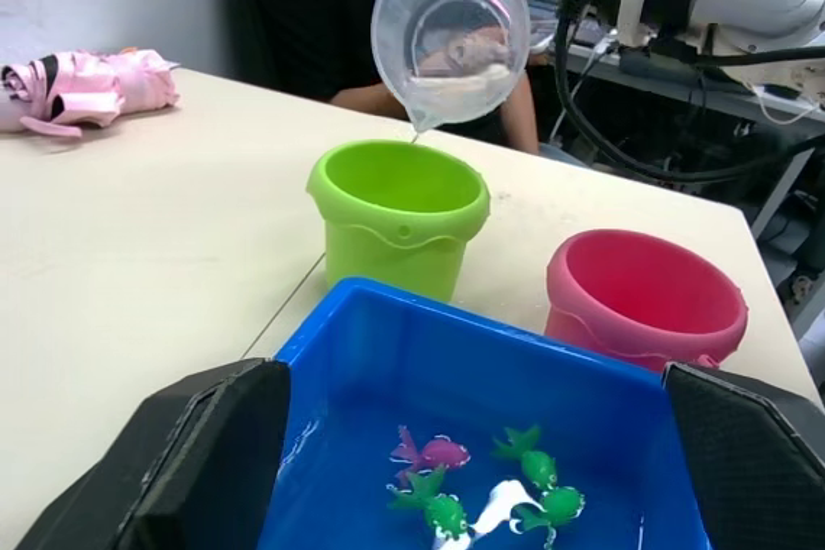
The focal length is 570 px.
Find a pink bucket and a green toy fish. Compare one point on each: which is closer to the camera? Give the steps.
Pink bucket: pixel (686, 310), depth ≈ 34.9 cm
Green toy fish: pixel (445, 514), depth ≈ 24.8 cm
Depths: 24.8 < 34.9
Answer: green toy fish
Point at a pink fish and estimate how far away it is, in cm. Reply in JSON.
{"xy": [439, 452], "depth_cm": 27.9}
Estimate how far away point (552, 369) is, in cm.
26.8
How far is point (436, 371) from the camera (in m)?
0.286
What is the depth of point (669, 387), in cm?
10.1
